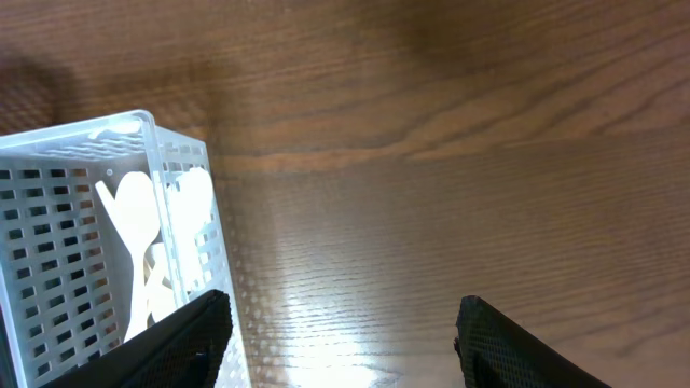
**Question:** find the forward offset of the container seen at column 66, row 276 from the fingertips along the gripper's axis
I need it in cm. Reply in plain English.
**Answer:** 13.8 centimeters from the fingertips.

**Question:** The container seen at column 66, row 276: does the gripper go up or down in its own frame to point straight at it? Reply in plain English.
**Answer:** In the end effector's frame, pointing straight at the container seen at column 66, row 276 requires the gripper to move down.

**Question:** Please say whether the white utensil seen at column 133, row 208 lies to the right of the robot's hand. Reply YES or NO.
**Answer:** NO

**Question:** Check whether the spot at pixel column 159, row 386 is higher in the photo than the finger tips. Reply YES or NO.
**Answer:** NO.

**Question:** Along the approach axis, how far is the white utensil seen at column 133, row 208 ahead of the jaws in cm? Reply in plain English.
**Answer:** Roughly 17.7 centimeters.

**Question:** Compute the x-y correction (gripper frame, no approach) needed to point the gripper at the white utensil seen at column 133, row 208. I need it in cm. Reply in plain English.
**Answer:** Move the gripper 17.0 centimeters left and 5.7 centimeters down.

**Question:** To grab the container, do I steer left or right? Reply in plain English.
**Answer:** Left, no doubt.

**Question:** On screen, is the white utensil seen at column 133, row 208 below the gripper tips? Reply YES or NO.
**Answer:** NO.

